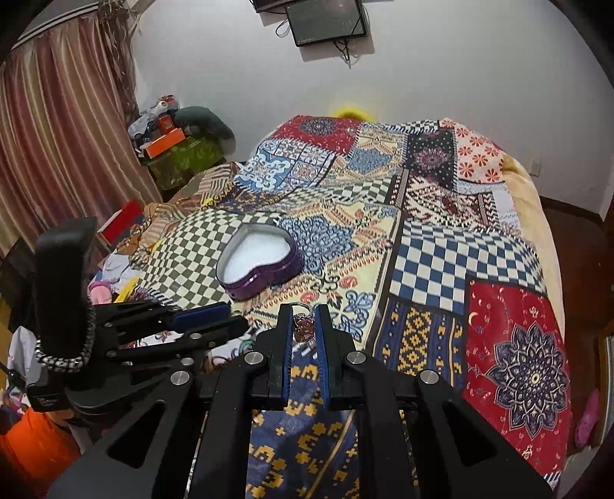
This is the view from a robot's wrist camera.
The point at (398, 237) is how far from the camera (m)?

0.244 m.

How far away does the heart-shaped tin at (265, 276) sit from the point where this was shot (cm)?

26.3 cm.

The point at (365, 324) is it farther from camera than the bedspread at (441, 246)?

No.

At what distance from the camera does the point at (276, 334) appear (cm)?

9.4 cm.

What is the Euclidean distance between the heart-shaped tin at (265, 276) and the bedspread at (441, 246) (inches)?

7.9 in.

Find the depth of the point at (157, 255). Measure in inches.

14.9 in.

